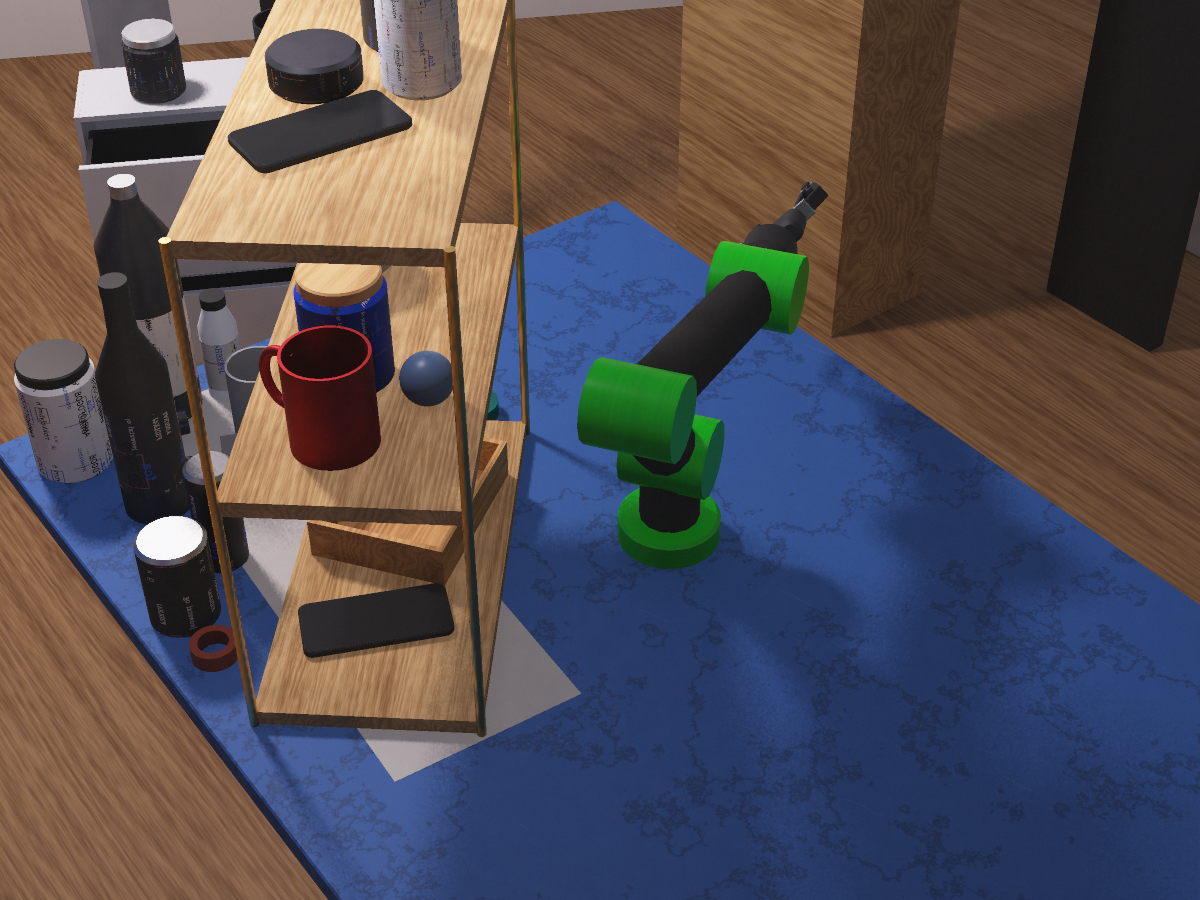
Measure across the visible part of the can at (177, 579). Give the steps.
Real span ≈ 12.6 cm
Edge pixels: (165, 517), (189, 636)
Span in pixels = sqrt((189 - 165)^2 + (636 - 517)^2) = 121 px
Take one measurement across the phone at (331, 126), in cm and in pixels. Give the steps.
Real span ≈ 14.7 cm
Edge pixels: (241, 154), (399, 107)
Span in pixels = sqrt((399 - 241)^2 + (154 - 107)^2) = 165 px
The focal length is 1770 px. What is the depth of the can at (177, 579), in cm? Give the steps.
Depth = focal length * real span / span in pixels = 1770 * 12.6 / 121 = 184.3 cm
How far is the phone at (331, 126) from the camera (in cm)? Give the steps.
Depth = focal length * real span / span in pixels = 1770 * 14.7 / 165 = 157.7 cm
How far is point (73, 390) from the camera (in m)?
1.954
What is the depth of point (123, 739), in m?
2.721
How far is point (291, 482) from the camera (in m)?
1.585
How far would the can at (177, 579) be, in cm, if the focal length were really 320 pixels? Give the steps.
Depth = focal length * real span / span in pixels = 320 * 12.6 / 121 = 33.3 cm
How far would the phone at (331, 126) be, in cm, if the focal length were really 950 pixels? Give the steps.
Depth = focal length * real span / span in pixels = 950 * 14.7 / 165 = 84.6 cm
